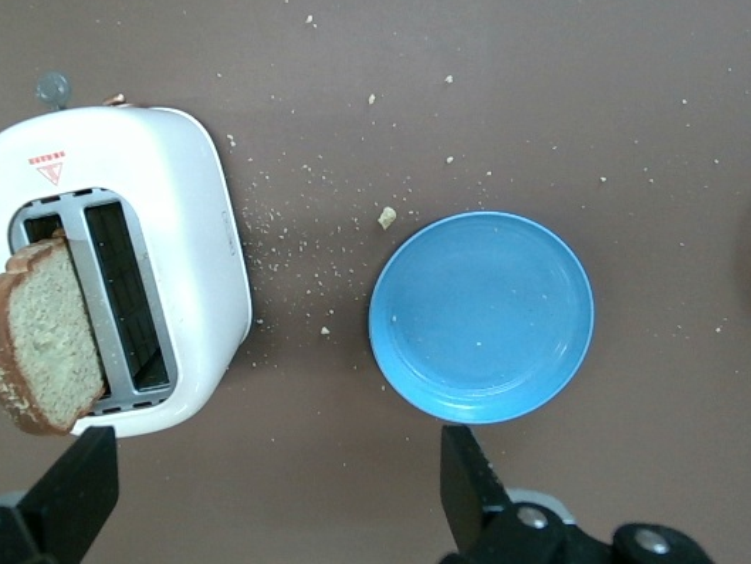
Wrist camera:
<question>Do we move right or left to line up with the toaster at (175, 237)?</question>
<answer>left</answer>
<question>The toaster at (175, 237): how far in front of the fingers, along the direction the hand points in cm? Just the number.</question>
<answer>18.9</answer>
<question>In the gripper's own coordinates, how far up or down is the toaster at (175, 237) from its approach axis in cm?</question>
<answer>up by 4.0</answer>
